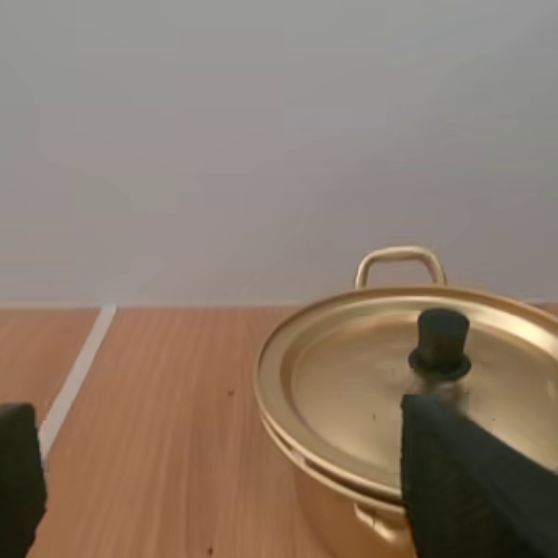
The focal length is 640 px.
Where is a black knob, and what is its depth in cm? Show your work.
Position in the image: (441, 362)
Endpoints: (440, 308), (440, 380)
Size in pixels = 380 - 308 = 72 px
True size ≈ 3.2 cm
Depth = focal length · true size / size in pixels = 640 · 3.2 / 72 = 28.4 cm
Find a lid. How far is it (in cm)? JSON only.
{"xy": [339, 364], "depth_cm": 30.5}
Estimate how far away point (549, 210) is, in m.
0.474
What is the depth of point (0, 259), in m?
0.501
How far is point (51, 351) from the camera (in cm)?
46.1
